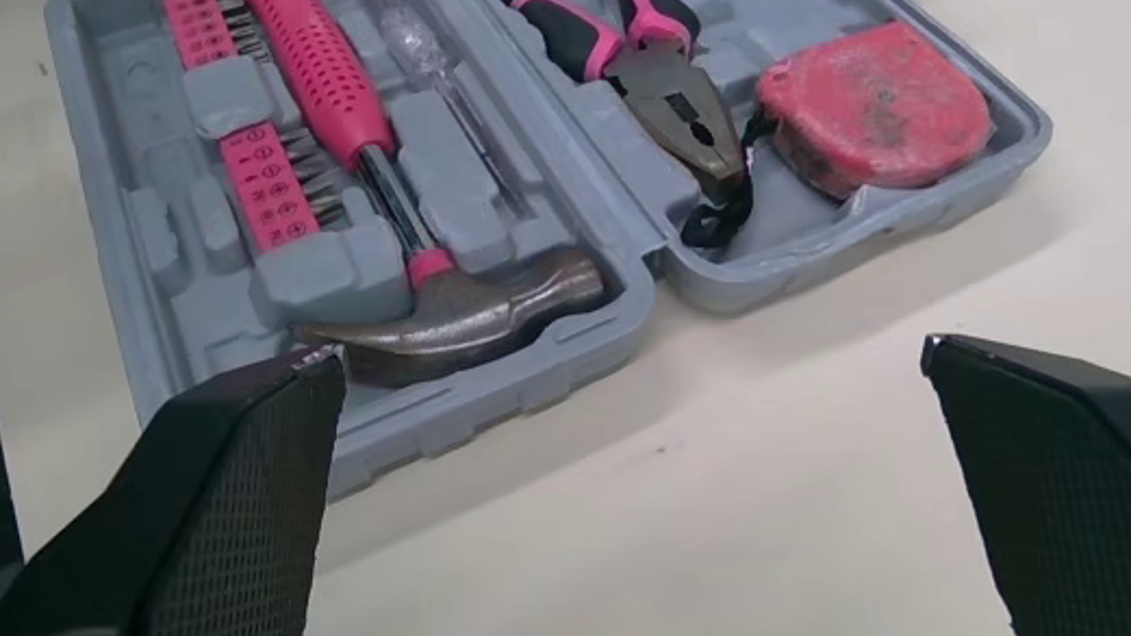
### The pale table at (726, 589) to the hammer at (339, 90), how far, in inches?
Straight line: 6.8 in.

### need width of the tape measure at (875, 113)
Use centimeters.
About 5.9 cm, judging by the image.

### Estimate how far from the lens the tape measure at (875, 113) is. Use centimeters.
It's 24.2 cm away.

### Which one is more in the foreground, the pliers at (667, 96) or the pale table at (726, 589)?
The pale table is closer to the camera.

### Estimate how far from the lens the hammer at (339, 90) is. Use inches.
Roughly 9.9 in from the viewpoint.

